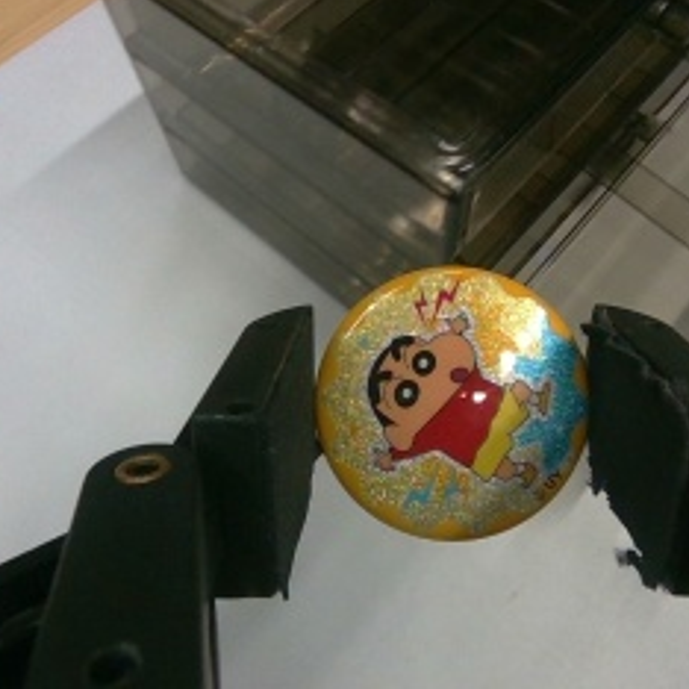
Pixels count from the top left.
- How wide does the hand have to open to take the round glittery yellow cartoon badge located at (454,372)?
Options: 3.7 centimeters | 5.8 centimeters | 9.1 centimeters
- 3.7 centimeters
